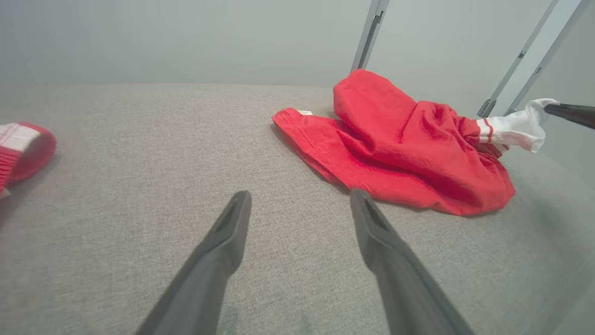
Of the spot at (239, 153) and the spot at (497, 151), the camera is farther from the spot at (497, 151).
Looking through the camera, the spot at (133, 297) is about 14.3 centimetres away.
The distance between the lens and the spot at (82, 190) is 18.6 centimetres.
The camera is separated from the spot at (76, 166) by 20.1 centimetres.
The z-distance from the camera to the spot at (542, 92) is 100.8 centimetres.
